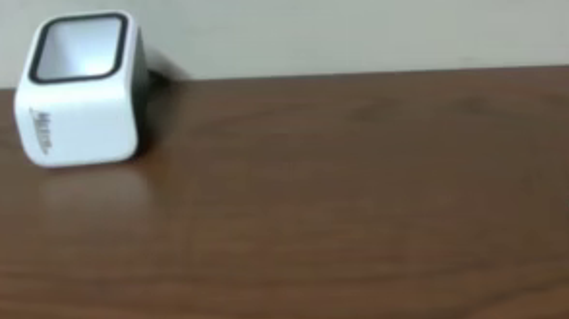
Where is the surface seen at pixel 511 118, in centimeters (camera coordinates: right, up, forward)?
(18.9, 3.3, 50.8)

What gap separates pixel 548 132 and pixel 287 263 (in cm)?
24.8

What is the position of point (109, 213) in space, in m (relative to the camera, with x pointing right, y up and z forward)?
(-0.120, -0.038, 0.444)

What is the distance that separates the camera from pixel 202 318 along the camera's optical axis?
34.5 centimetres

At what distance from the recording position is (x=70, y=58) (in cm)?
51.4

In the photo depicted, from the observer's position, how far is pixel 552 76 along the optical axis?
0.572m

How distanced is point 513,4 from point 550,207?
0.243m

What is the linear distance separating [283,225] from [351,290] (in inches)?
3.11

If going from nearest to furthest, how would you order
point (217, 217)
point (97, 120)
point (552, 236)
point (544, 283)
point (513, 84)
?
point (544, 283) → point (552, 236) → point (217, 217) → point (97, 120) → point (513, 84)

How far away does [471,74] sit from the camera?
1.944ft

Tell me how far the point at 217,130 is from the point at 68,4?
0.205 meters

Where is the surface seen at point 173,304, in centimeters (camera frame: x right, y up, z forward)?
(-6.2, -8.2, 35.6)

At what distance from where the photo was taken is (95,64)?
508mm

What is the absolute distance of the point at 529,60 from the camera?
1.934ft

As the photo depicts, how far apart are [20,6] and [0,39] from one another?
4.3 centimetres

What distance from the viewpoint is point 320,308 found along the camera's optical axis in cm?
34.3

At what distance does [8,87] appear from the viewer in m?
0.663

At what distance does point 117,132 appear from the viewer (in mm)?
488

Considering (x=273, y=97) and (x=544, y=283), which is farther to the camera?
(x=273, y=97)

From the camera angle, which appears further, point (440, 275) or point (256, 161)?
point (256, 161)

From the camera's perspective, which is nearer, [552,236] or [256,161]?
[552,236]

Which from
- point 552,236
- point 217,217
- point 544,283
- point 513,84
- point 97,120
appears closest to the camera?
point 544,283

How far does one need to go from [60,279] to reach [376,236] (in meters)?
0.193
